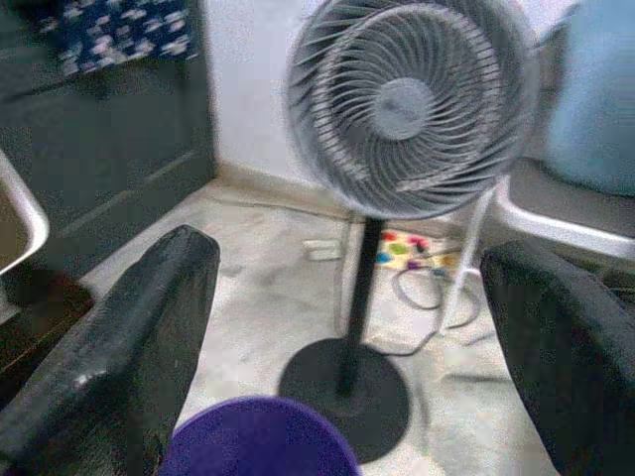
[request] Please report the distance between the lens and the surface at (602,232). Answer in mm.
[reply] 759 millimeters.
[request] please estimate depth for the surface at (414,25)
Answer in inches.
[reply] 15 inches.
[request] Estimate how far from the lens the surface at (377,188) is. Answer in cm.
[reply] 47 centimeters.
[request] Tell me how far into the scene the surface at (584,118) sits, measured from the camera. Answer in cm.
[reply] 88 centimeters.
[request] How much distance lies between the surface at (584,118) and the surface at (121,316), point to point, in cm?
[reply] 106 centimeters.
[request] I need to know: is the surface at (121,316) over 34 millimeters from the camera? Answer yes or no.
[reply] Yes.
